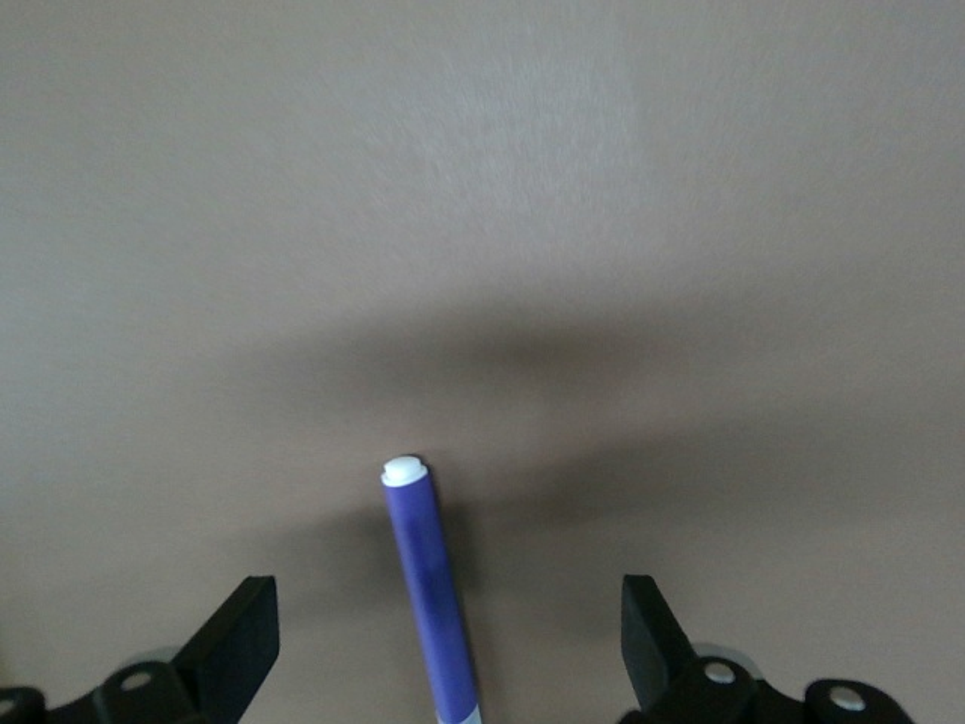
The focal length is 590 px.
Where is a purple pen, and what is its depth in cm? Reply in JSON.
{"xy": [427, 587], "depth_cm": 19.4}
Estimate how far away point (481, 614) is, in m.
0.206
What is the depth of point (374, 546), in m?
0.203
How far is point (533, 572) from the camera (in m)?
0.202
